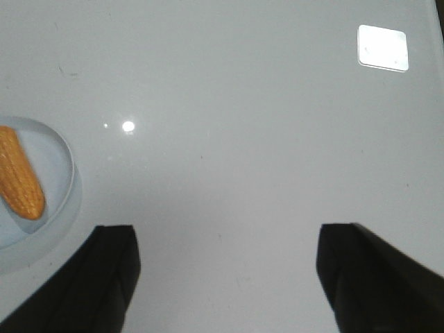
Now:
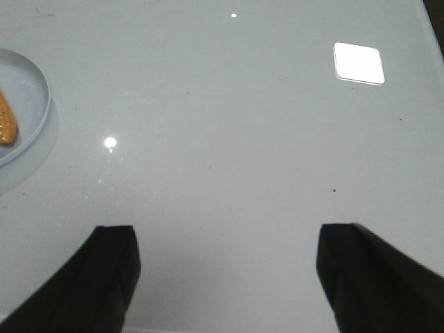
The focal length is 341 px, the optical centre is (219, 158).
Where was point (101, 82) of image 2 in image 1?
[120, 147]
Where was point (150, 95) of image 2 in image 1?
[164, 161]
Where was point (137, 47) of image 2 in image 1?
[153, 108]
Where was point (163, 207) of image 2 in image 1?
[174, 279]
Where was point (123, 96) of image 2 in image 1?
[139, 162]
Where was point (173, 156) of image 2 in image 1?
[184, 226]
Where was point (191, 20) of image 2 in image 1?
[205, 77]
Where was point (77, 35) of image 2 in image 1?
[97, 96]
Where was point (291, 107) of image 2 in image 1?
[297, 172]
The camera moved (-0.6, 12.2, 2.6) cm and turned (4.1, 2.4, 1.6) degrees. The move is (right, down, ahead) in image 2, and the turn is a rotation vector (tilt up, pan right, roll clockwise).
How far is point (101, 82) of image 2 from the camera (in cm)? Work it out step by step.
In image 1: (120, 147)
Lens distortion: small
With the camera's turn undone = (120, 147) rotated by (-4.1, -2.4, -1.6) degrees = (104, 174)
Shift in y = 174 − 82 = 92 px
Pixels from centre = 174 − 158 = 16 px
Depth = (focal length × move down − pixels from centre × move ahead) / shift = (341 × 12.2 − 16 × 2.6) / 92 = (4160.2 − 41.6) / 92 = 4118.6 / 92 = 44.8 cm
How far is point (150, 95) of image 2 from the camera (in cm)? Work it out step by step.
In image 1: (164, 161)
Lens distortion: small
With the camera's turn undone = (164, 161) rotated by (-4.1, -2.4, -1.6) degrees = (149, 187)
Shift in y = 187 − 95 = 92 px
Pixels from centre = 187 − 158 = 29 px
Depth = (focal length × move down − pixels from centre × move ahead) / shift = (341 × 12.2 − 29 × 2.6) / 92 = (4160.2 − 75.4) / 92 = 4084.8 / 92 = 44.4 cm
